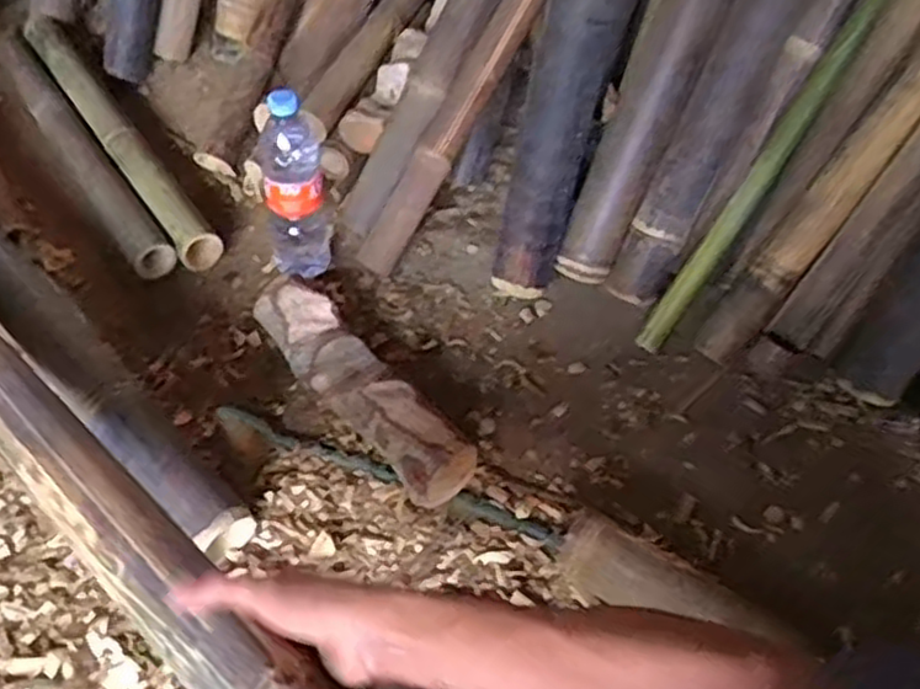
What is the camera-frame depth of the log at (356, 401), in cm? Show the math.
Edges: (264, 288), (461, 490)
Physical span across the line of sight ≈ 30.3 cm
Span in the image = √((461 − 264)² + (490 − 288)²) = 282 px
Focal length ≈ 850 px
Distance from the camera = focal length × physical span ÷ span in the image = 850 × 30.3 ÷ 282 = 91.3 cm
